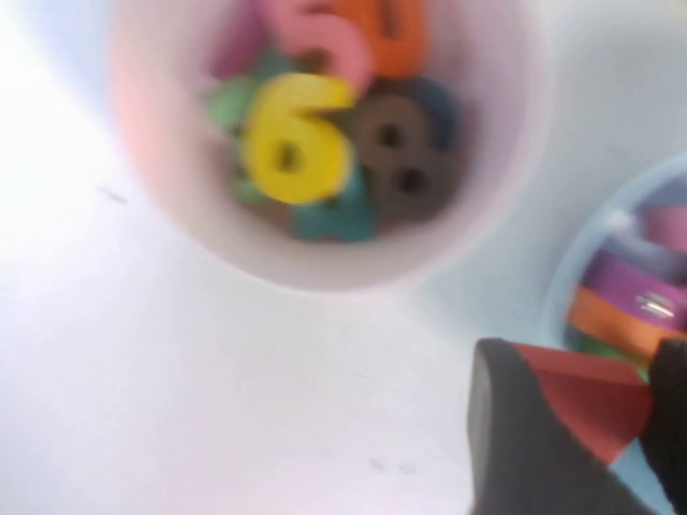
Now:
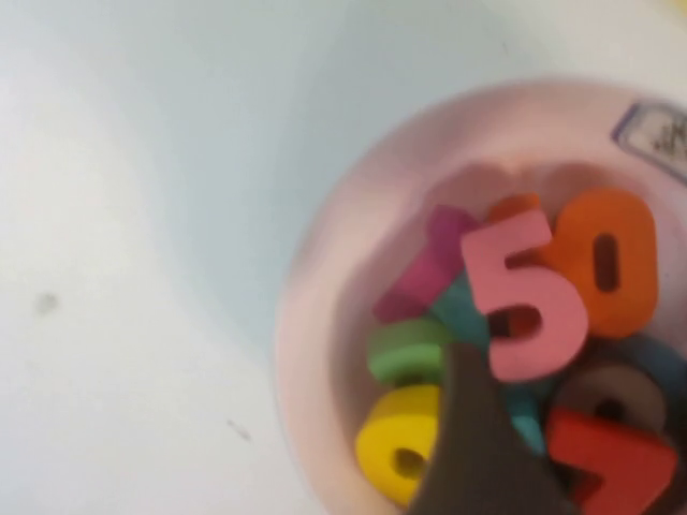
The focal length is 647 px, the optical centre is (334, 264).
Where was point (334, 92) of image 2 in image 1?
out of view
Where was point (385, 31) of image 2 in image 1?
out of view
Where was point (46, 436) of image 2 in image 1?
out of view
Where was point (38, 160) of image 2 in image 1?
out of view
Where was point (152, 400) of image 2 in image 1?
[31, 187]
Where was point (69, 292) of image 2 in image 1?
out of view
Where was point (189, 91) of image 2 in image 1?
out of view
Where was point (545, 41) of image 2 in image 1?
out of view
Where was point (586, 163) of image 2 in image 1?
out of view
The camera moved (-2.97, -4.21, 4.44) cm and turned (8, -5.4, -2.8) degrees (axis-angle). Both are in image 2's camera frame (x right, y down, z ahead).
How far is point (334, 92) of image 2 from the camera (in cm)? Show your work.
Same point in image 1: out of view, so can't triangulate
Depth ≈ 18.2 cm
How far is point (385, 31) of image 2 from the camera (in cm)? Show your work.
Same point in image 1: out of view, so can't triangulate
Depth ≈ 17.7 cm
